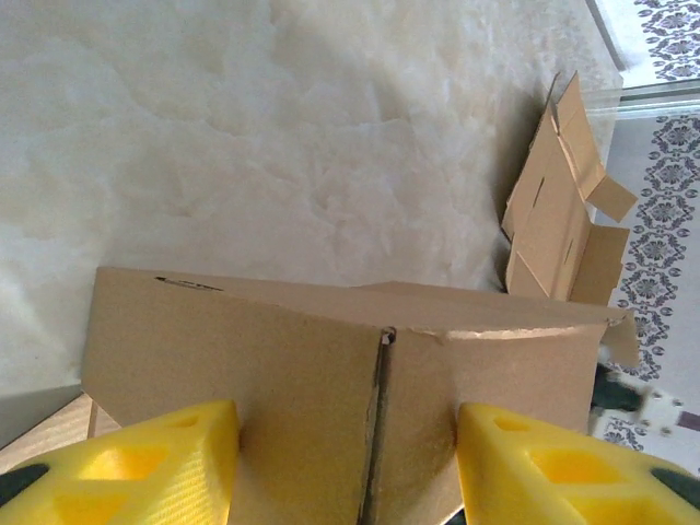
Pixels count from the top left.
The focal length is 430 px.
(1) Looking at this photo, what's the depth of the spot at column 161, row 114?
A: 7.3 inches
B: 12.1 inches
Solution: A
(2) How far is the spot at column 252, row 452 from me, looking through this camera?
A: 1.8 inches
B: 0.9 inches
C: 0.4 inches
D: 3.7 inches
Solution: D
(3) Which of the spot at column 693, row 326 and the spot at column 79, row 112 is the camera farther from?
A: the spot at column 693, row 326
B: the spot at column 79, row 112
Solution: A
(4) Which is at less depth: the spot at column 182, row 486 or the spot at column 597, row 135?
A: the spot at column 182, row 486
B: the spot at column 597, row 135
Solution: A
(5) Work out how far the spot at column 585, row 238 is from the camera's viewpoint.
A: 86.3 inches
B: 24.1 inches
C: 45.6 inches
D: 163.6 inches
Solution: B
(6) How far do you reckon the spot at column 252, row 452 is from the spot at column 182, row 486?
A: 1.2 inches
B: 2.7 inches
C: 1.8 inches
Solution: A
